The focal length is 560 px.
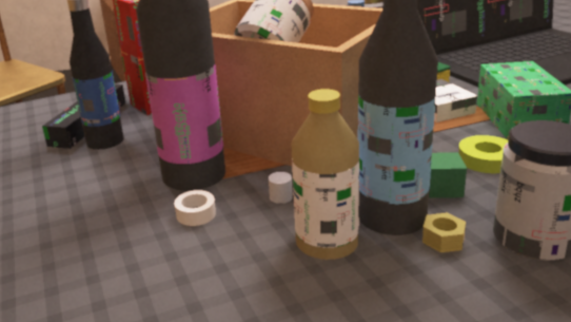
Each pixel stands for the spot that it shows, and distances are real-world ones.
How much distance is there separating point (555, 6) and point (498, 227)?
1.00 metres

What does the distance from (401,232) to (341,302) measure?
0.13 metres

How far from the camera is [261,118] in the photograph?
768mm

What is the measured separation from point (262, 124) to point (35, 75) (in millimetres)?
1501

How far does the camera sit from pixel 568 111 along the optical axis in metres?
0.80

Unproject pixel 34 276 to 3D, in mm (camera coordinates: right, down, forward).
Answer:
(-270, 124, 587)

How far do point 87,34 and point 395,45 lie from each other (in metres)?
0.46

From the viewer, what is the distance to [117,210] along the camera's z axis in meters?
0.69

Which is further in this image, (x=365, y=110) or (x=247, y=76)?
(x=247, y=76)

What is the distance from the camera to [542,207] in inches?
22.19

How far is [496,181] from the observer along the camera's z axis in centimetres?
72.9

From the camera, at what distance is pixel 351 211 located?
0.59 m

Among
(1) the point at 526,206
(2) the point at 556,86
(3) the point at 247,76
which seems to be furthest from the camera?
(2) the point at 556,86

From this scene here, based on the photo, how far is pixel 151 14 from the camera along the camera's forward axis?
0.62m

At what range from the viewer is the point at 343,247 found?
1.972ft

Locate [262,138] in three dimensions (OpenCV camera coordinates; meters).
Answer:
(-0.032, -0.031, 0.782)

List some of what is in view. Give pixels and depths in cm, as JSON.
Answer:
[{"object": "box", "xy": [522, 95], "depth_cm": 78.8}, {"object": "bottle", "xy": [93, 79], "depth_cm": 79.4}, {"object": "laptop", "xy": [499, 7], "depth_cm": 114.8}]
